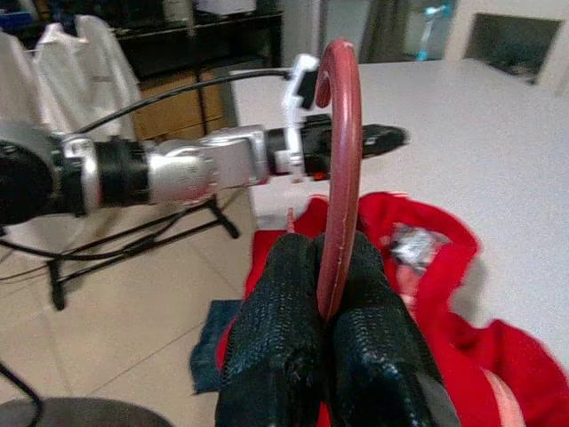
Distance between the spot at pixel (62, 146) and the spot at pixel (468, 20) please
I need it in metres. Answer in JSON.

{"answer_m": 1.245}

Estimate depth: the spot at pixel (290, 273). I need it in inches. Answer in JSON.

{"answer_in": 2.8}

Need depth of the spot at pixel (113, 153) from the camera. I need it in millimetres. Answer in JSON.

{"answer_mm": 292}

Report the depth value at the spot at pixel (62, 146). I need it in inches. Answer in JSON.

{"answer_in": 10.8}

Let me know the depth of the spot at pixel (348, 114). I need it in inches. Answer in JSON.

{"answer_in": 2.4}

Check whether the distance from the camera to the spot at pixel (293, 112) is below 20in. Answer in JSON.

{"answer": true}

